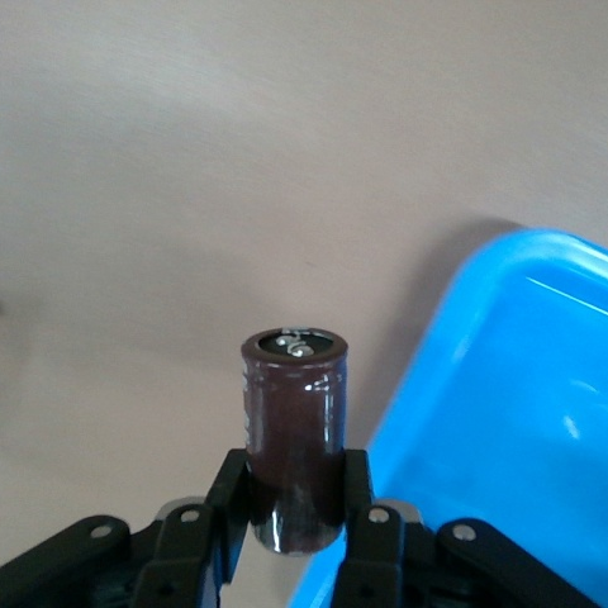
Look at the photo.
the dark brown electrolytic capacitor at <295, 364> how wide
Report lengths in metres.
About 0.027 metres
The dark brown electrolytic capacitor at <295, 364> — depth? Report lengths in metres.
About 0.126 metres
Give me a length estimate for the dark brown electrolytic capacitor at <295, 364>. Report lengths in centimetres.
About 6.4 centimetres
